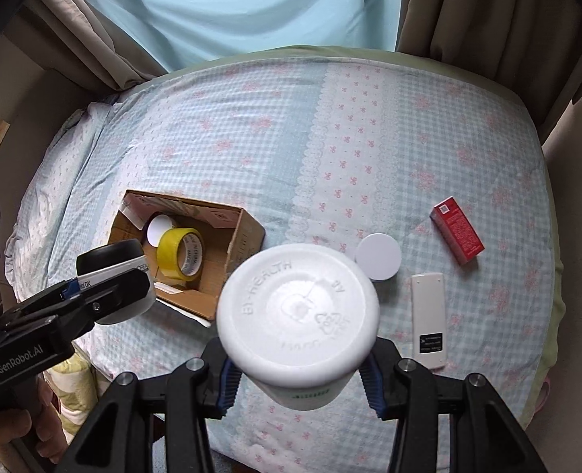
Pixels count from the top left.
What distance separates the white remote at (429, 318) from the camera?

Along the camera's viewing axis, the white remote at (429, 318) is 32.9 centimetres out.

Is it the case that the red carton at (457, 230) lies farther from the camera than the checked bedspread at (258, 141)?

no

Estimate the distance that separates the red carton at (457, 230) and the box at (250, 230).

Taking depth into account, the red carton at (457, 230) and the box at (250, 230) are 33.5 centimetres apart.

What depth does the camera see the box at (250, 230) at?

The distance from the camera to the box at (250, 230) is 38.8 centimetres.

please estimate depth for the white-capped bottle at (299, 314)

Measured from the camera, the white-capped bottle at (299, 314) is 6.8 centimetres away.

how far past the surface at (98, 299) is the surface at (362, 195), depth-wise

From the camera, the surface at (362, 195) is more distant than the surface at (98, 299) by 32.4 centimetres.

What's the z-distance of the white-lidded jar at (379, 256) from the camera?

From where the picture was taken, the white-lidded jar at (379, 256) is about 34.2 centimetres away.

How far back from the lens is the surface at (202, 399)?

The surface at (202, 399) is at a depth of 6.1 centimetres.

